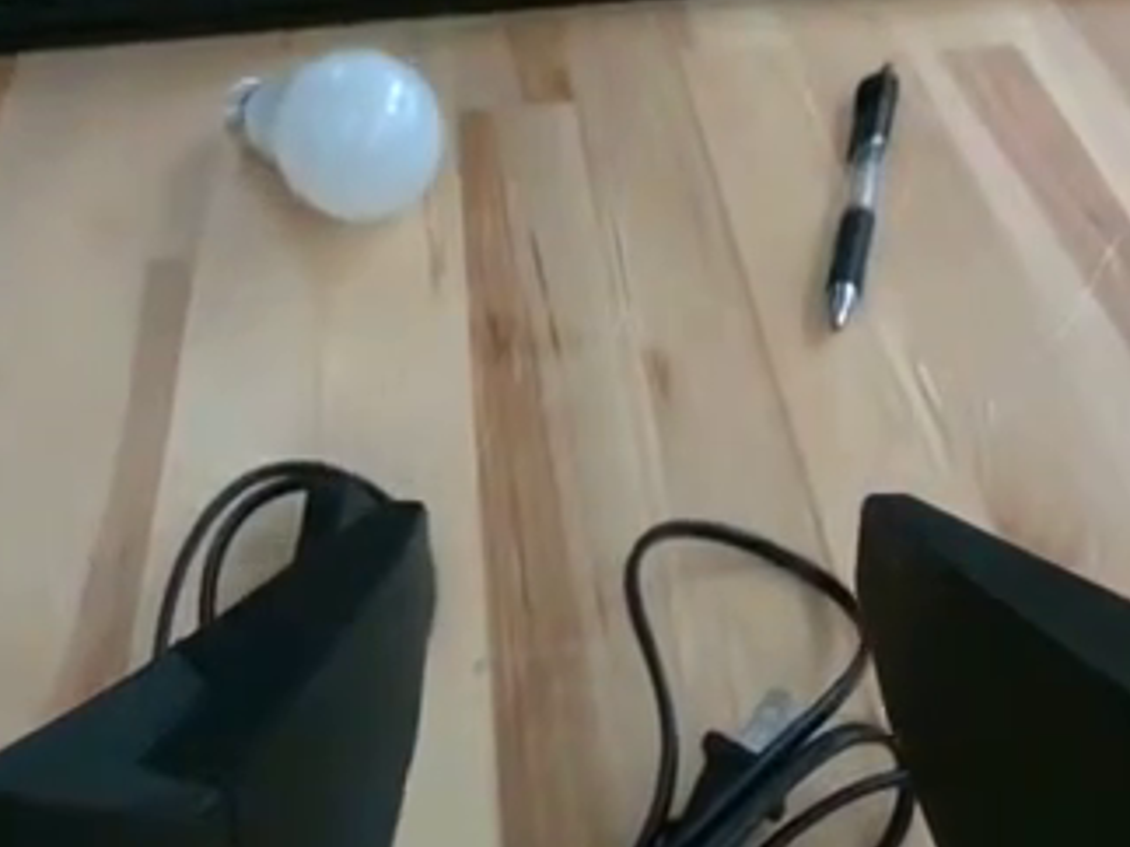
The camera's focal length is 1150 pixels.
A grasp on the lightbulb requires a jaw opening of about 5.9 cm.
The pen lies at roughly 43.4 cm from the camera.
